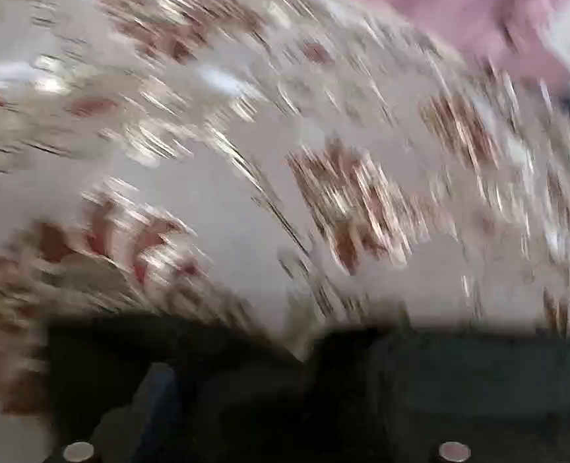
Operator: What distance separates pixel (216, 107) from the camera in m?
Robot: 0.369
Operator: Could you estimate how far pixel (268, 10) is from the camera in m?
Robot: 0.451
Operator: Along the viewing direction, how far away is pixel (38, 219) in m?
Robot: 0.194
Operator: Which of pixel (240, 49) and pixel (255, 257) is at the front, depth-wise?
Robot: pixel (255, 257)
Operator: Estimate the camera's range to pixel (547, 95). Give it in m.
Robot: 0.898
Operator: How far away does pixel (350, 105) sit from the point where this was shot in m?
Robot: 0.477
